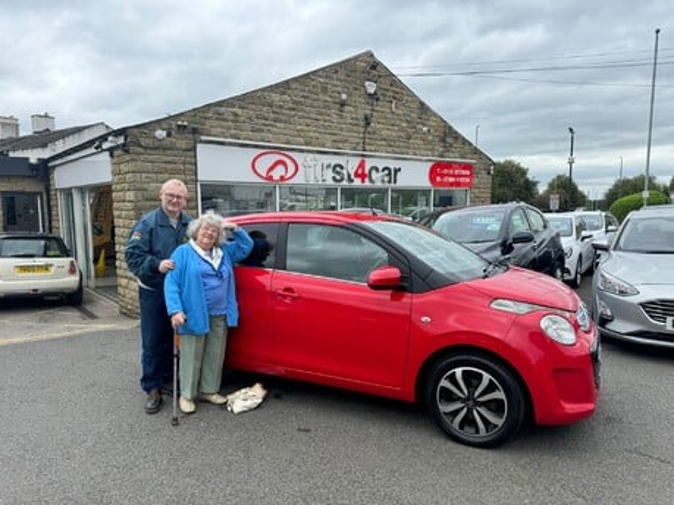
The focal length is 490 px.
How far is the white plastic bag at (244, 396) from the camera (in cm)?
399.8
